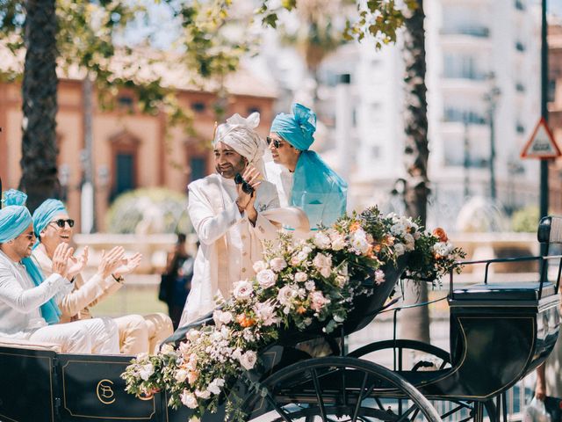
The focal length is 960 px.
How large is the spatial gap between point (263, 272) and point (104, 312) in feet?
50.0

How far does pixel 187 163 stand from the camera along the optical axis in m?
61.8

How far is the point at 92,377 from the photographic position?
5160 mm

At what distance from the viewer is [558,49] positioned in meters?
63.7

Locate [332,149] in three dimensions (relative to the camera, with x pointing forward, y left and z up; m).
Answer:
(66.62, -3.55, 4.22)

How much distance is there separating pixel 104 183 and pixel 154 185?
825cm

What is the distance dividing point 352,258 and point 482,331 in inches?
28.8

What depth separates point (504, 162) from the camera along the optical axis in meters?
60.2

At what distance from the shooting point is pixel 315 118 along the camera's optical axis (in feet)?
19.4

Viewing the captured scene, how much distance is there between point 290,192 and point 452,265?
1104 millimetres

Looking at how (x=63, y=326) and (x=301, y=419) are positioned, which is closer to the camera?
(x=63, y=326)

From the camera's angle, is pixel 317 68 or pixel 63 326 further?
pixel 317 68

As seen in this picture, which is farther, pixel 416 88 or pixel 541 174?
pixel 541 174

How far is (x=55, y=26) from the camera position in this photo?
9594mm

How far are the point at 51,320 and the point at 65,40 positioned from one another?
28.8 ft

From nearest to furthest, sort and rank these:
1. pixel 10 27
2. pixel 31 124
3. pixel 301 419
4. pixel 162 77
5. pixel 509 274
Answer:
pixel 301 419, pixel 31 124, pixel 10 27, pixel 162 77, pixel 509 274

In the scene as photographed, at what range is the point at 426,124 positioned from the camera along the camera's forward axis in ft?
31.9

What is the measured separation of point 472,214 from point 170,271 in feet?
61.5

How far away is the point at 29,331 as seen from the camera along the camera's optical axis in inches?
220

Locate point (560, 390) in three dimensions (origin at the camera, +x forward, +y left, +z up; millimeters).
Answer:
(7160, -2080, -1336)

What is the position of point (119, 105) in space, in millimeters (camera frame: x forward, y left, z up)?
(17562, 2939, 1914)

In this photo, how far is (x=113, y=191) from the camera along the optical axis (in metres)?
58.6

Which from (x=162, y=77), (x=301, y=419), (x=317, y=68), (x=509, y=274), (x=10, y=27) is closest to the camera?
(x=301, y=419)
